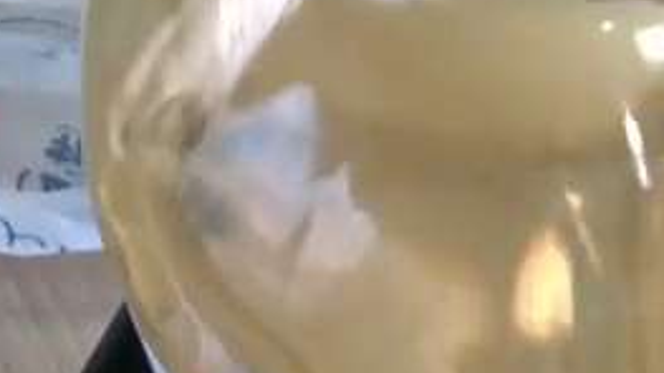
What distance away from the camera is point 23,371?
1.208 feet

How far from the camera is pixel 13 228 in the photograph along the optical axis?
35.2 centimetres

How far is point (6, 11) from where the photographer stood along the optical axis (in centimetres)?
44.5

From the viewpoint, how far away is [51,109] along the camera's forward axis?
43.1cm
